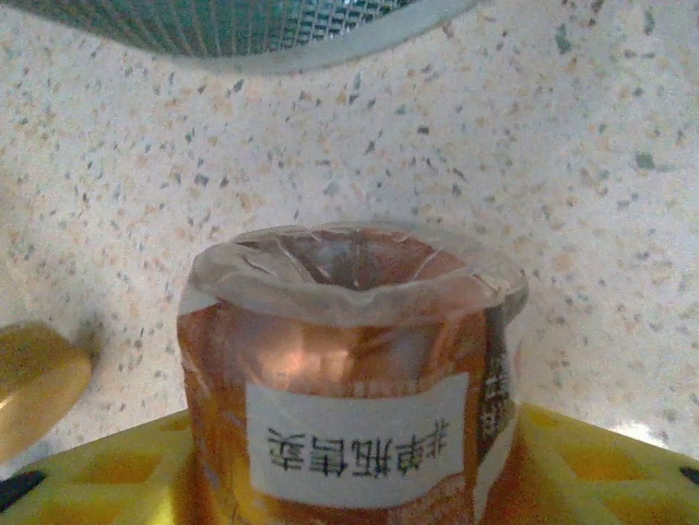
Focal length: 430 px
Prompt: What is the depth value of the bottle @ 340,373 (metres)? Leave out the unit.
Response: 0.053

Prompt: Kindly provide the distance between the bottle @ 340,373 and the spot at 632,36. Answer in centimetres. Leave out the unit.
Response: 9.4

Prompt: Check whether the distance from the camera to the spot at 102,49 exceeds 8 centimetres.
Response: yes

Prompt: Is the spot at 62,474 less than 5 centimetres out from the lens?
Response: no

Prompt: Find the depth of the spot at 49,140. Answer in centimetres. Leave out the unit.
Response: 13.8

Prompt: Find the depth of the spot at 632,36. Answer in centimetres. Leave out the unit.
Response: 8.9

